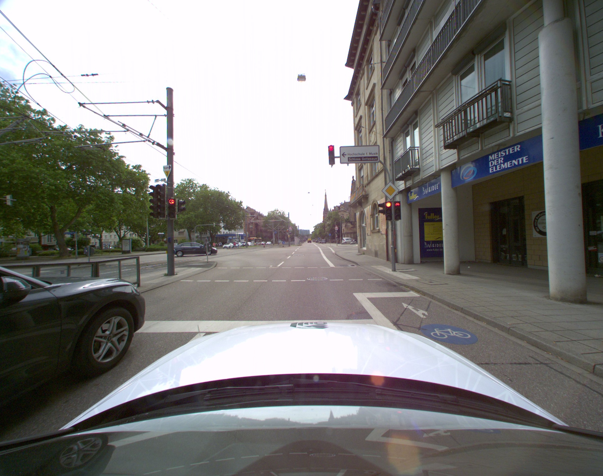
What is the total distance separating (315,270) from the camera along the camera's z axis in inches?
424

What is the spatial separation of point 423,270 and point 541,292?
14.0 ft

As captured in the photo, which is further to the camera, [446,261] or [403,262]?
[403,262]

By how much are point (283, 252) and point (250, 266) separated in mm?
13840

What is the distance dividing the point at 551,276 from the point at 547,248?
23.3 inches

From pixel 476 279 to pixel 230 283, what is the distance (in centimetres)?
795

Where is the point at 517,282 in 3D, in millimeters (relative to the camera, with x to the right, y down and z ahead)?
(6057, 1299, 6466)

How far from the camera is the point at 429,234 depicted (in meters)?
12.2

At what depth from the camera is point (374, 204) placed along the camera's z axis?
16.4 meters

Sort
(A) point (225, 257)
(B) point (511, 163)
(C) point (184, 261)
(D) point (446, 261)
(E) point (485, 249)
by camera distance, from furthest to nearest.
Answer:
(A) point (225, 257) → (C) point (184, 261) → (E) point (485, 249) → (D) point (446, 261) → (B) point (511, 163)

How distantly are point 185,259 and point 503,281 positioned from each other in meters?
20.5

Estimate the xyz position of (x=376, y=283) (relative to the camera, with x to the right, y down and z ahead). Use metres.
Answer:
(2.30, 1.52, 7.34)

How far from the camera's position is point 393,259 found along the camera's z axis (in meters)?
12.8

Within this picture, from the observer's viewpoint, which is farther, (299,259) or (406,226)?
(299,259)

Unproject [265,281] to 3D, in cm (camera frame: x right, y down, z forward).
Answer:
(-143, 158, 803)

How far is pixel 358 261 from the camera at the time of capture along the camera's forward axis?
13631mm

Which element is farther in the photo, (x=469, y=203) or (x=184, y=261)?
(x=184, y=261)

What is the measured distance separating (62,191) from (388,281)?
35.7 meters

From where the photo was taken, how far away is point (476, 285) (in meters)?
6.19

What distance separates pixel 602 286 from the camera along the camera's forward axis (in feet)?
18.5

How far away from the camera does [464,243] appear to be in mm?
12122

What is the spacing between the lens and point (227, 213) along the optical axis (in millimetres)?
71073

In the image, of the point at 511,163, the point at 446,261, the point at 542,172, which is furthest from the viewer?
the point at 446,261
